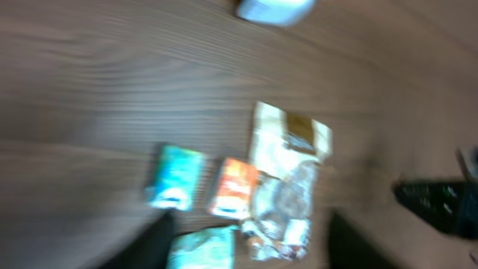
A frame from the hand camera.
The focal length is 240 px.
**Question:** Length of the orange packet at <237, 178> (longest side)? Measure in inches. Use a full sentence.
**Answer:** At full length, the orange packet at <237, 178> measures close to 2.9 inches.

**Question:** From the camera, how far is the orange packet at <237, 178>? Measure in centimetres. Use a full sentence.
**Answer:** The orange packet at <237, 178> lies at roughly 31.9 centimetres from the camera.

